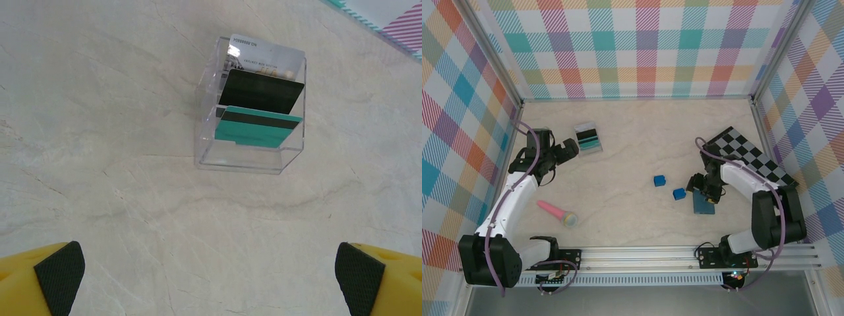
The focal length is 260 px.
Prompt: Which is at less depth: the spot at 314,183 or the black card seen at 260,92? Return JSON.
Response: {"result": "black card seen at 260,92"}

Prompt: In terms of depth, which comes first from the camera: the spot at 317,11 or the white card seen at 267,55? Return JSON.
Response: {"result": "white card seen at 267,55"}

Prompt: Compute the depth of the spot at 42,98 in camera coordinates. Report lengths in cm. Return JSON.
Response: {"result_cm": 23.9}

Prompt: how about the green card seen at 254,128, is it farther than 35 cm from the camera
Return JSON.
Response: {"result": false}

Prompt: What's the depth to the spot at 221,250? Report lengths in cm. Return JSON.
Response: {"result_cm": 26.3}

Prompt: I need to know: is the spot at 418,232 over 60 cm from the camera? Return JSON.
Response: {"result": false}

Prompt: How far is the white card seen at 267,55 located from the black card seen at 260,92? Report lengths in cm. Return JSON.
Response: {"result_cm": 3.8}

